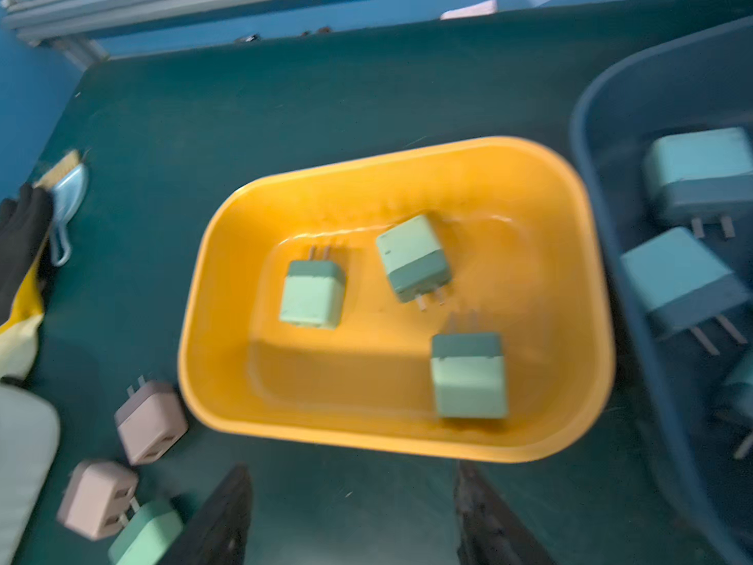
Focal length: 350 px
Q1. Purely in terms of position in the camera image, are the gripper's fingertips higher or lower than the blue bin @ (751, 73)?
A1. lower

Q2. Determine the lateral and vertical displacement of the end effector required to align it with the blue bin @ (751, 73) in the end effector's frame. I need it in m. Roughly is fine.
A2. right by 0.23 m / up by 0.10 m

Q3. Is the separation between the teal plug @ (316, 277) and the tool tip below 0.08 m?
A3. no

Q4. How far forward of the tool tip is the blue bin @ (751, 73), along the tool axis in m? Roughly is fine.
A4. 0.17 m

